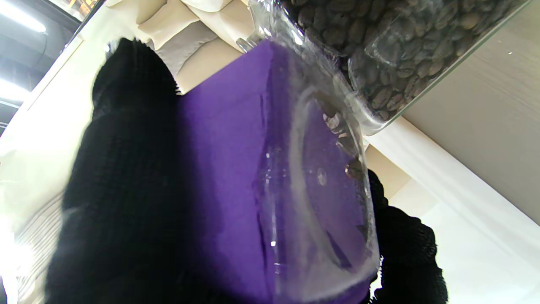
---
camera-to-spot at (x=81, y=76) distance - 74.0 centimetres
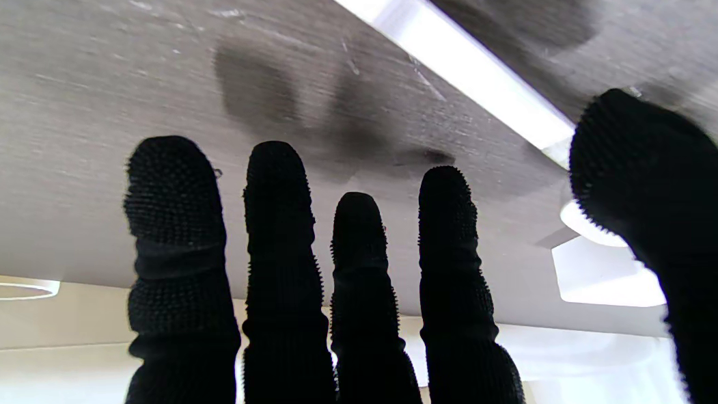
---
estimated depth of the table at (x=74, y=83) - 10.1 centimetres
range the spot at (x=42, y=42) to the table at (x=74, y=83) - 1.4 centimetres
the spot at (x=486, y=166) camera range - 13.5 centimetres
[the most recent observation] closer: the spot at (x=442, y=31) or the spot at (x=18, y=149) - the spot at (x=442, y=31)
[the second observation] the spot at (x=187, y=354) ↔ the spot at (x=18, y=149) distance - 11.8 centimetres
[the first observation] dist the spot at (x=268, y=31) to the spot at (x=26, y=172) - 97.6 centimetres
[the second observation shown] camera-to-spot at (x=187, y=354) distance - 7.3 centimetres
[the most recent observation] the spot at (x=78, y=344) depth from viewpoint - 35.5 centimetres
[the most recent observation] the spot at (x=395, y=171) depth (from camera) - 14.0 centimetres
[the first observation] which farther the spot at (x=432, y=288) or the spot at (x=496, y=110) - the spot at (x=496, y=110)
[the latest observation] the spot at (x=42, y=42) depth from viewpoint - 8.8 centimetres
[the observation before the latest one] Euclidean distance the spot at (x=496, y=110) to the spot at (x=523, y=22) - 9.9 centimetres
